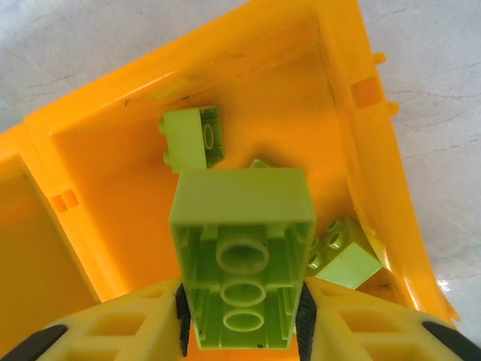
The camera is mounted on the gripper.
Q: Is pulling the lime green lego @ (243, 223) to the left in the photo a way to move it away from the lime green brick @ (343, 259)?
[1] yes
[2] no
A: 1
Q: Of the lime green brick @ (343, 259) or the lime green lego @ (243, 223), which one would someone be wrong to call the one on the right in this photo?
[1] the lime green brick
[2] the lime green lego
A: 2
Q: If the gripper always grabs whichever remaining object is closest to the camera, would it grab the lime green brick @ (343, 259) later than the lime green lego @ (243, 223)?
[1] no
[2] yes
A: 2
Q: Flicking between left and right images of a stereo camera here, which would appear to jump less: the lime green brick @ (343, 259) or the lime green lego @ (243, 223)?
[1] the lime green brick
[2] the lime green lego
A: 1
